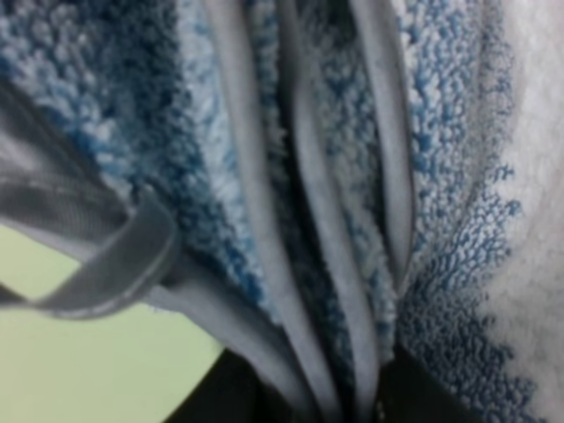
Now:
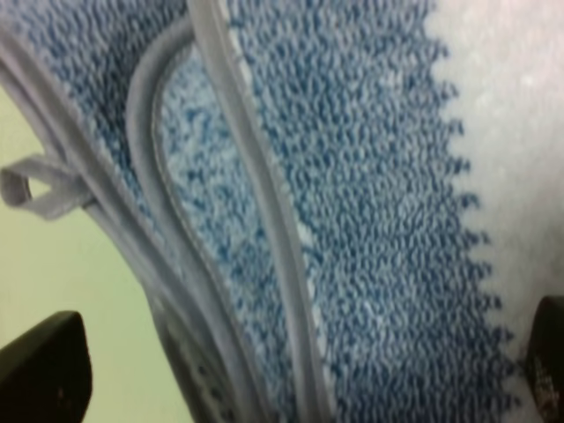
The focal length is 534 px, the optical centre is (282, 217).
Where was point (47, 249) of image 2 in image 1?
out of view
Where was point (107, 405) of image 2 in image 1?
out of view
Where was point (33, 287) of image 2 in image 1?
out of view
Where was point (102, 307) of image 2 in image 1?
out of view
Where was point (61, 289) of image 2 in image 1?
out of view
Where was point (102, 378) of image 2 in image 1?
out of view
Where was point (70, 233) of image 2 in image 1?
out of view
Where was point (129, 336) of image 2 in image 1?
out of view
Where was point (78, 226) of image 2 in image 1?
out of view
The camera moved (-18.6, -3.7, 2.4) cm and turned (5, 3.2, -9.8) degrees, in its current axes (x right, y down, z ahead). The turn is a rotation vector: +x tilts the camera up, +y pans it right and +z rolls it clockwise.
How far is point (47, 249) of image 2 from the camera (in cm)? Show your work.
In image 1: out of view, so can't triangulate
Depth ≈ 20.5 cm
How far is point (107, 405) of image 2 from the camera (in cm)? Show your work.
In image 1: out of view, so can't triangulate
Depth ≈ 21.0 cm
